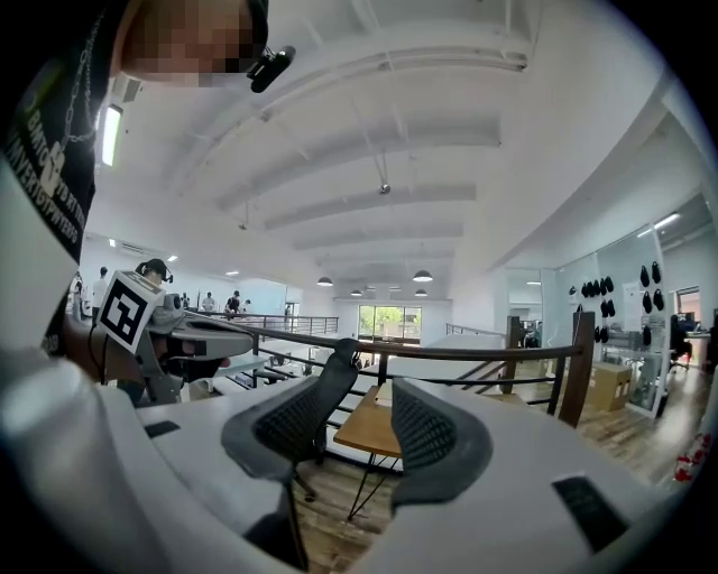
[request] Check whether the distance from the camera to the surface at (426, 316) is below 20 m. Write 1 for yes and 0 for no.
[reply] 1
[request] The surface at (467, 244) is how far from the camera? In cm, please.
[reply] around 389.9 cm
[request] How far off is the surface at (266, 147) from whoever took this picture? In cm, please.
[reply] around 202.0 cm
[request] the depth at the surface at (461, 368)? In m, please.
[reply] around 2.177 m
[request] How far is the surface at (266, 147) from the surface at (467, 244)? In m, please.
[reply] around 4.827 m
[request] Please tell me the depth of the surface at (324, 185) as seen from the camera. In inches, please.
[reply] around 122.5 in
